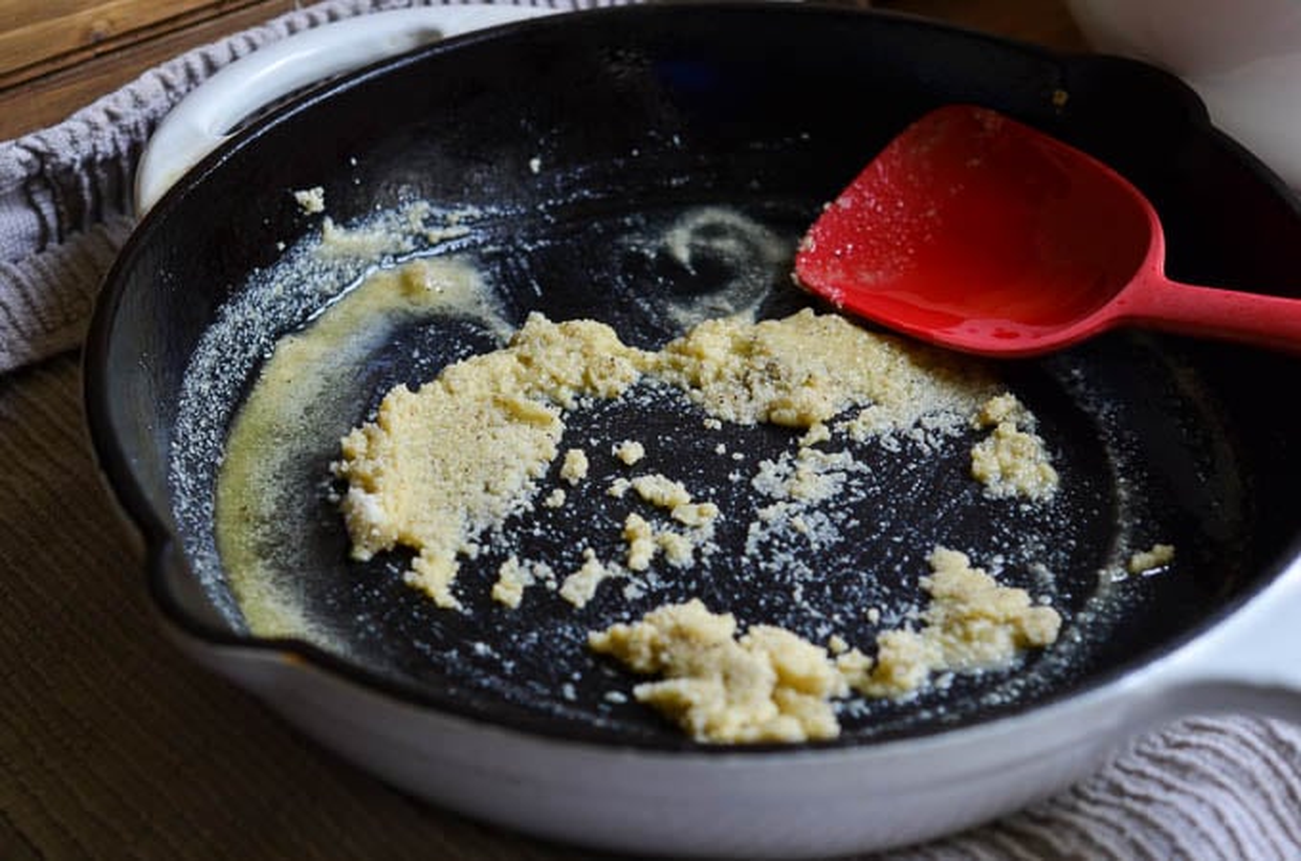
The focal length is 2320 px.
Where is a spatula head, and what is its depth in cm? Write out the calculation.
Position in the image: (980, 236)
Endpoints: (804, 240), (1148, 236)
Size in pixels = √((1148 − 804)² + (240 − 236)²) = 344 px
Physical size ≈ 8.0 cm
Depth = focal length × physical size ÷ size in pixels = 2320 × 8.0 ÷ 344 = 54.0 cm
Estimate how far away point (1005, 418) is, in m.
0.496
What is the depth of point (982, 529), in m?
0.471
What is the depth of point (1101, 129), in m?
0.546
